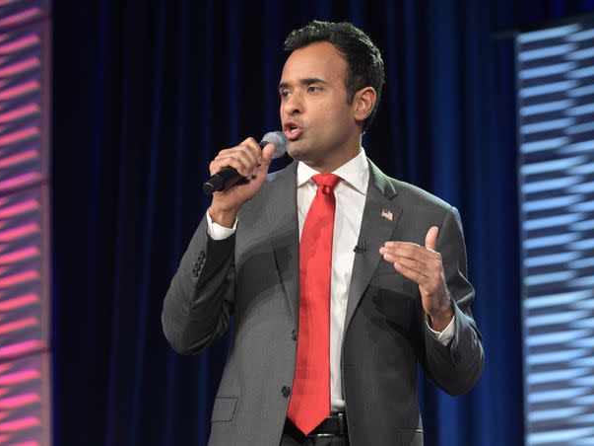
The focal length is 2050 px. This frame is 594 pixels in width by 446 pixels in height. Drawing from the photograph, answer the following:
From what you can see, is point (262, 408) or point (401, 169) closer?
point (262, 408)

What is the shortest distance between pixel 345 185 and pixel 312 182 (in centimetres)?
7

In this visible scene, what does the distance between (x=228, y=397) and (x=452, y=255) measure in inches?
26.8

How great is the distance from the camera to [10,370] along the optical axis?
8255 mm

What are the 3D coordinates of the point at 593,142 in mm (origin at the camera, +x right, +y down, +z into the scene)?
(1084, -294, 7514)

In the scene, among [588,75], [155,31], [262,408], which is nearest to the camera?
[262,408]

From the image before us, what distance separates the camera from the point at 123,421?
27.4 feet

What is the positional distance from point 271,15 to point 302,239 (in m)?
4.39

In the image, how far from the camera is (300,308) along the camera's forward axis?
4250 millimetres

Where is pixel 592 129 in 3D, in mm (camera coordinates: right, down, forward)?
(1083, -341, 7534)

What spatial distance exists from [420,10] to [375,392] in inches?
173

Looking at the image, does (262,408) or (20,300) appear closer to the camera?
(262,408)

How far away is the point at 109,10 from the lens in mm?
9061

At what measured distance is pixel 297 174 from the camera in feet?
15.4

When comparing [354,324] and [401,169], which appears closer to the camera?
[354,324]

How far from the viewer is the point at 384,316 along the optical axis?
429 cm

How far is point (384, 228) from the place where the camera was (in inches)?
175

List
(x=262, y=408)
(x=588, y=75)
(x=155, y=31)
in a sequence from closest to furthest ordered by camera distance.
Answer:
(x=262, y=408)
(x=588, y=75)
(x=155, y=31)

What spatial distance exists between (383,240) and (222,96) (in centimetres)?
443

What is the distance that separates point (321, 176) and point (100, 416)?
4170 millimetres

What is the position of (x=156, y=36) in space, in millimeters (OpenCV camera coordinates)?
(-614, -814, 8952)

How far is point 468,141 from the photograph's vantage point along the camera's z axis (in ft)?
26.2

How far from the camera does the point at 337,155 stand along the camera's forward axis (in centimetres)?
474
